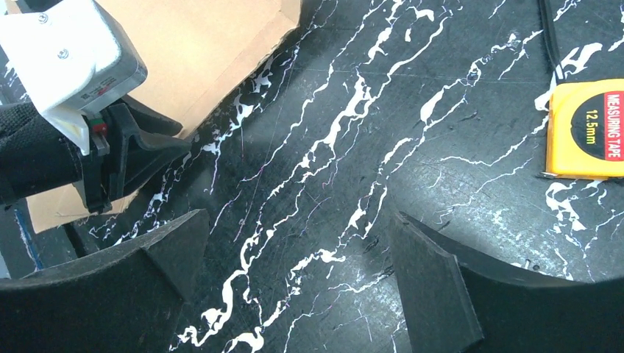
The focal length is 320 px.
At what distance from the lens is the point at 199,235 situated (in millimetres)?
139

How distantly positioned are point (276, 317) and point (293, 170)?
12.5 centimetres

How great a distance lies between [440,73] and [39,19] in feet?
0.787

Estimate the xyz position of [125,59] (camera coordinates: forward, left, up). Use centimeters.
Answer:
(15.0, 8.9, 5.7)

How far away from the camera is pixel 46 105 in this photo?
0.468 feet

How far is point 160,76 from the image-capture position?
0.376 metres

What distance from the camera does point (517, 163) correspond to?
0.210 meters

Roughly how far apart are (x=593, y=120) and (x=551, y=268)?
0.090 metres

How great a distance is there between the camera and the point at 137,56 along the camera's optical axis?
0.164 meters

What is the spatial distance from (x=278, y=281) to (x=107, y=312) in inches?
7.99

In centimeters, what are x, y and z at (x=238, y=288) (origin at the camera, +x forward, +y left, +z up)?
(28.5, 6.6, -9.8)

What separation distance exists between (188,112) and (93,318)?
1.005ft

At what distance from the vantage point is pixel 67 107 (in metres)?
0.151

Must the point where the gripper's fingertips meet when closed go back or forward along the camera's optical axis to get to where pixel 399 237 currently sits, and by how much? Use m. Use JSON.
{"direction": "back", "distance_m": 0.018}

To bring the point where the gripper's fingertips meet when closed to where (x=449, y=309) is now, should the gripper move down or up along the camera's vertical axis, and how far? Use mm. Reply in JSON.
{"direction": "down", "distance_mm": 18}

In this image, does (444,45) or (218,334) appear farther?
(218,334)

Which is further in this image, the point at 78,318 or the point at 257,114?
the point at 257,114

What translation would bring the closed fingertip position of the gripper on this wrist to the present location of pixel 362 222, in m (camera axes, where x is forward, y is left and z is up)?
(0.099, -0.046, -0.015)

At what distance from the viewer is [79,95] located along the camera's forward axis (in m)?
0.150

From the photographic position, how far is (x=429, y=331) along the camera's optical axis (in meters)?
0.100

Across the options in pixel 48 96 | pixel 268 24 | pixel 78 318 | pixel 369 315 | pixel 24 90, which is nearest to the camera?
pixel 78 318

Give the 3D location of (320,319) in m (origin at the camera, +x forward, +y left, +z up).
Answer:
(0.250, -0.006, -0.110)

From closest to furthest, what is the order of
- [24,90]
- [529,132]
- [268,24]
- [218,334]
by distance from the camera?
[529,132], [218,334], [268,24], [24,90]

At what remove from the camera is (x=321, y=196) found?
26.6 cm

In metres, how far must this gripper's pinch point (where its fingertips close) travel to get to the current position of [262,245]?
0.144

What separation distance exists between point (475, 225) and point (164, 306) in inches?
7.65

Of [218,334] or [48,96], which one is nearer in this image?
[48,96]
